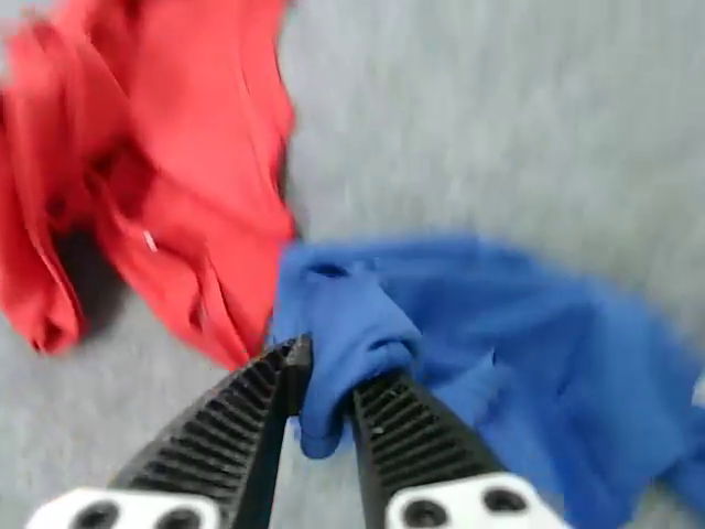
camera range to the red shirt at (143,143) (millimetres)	267
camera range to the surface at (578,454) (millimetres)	215
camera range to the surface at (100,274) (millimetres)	264
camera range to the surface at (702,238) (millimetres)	245
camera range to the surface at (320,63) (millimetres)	271
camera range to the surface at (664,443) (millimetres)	202
